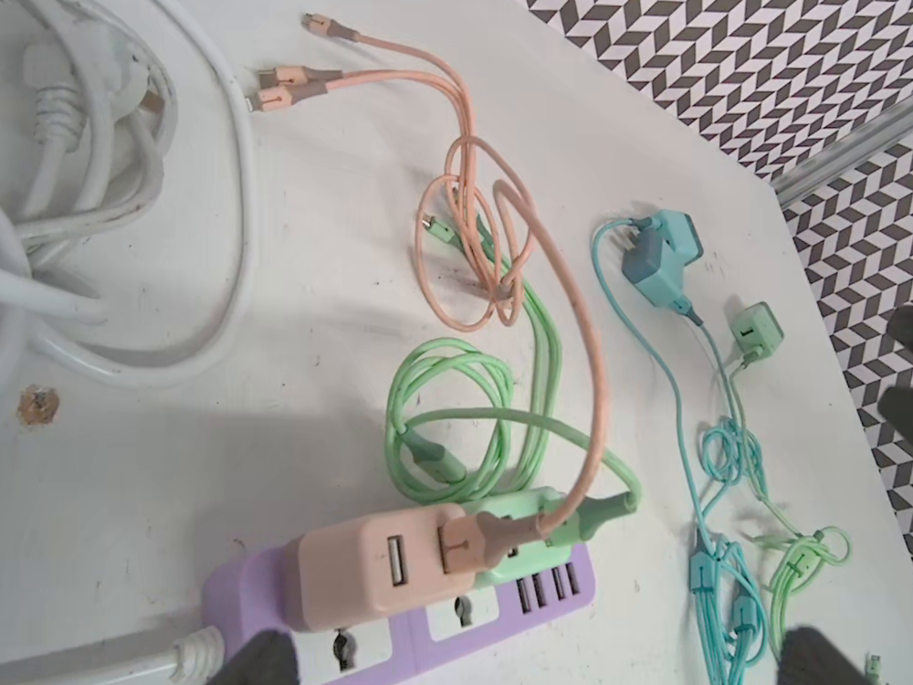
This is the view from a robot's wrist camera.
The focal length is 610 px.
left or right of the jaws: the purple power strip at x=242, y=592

left

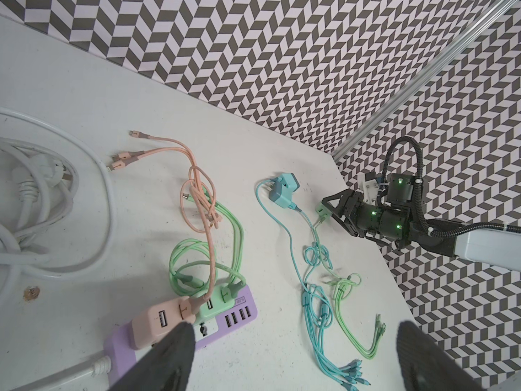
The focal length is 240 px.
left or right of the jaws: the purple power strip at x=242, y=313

left

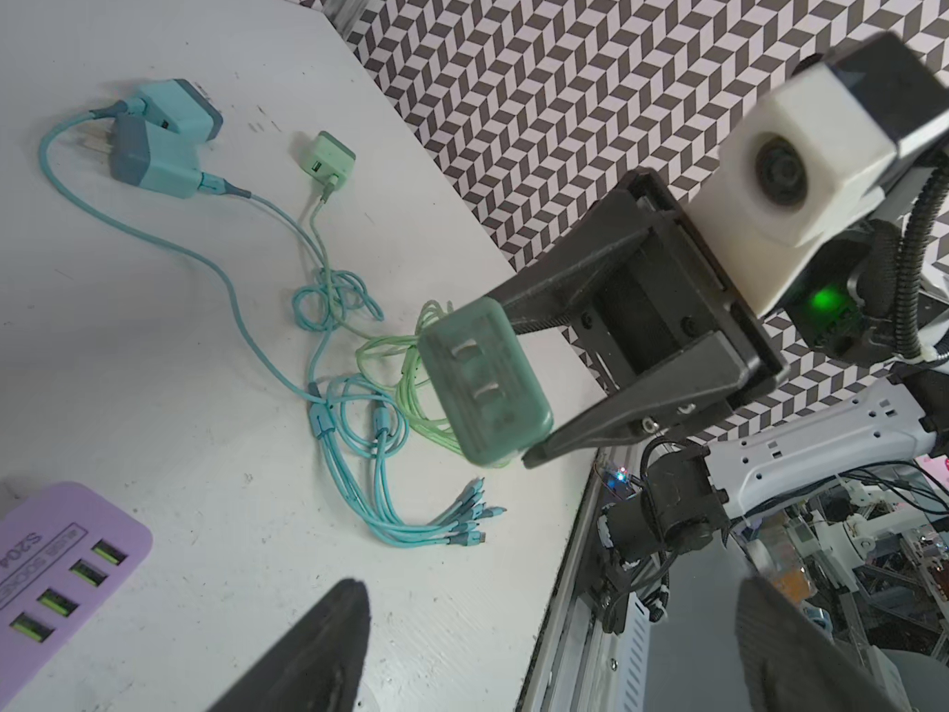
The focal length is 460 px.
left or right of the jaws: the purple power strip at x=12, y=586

left

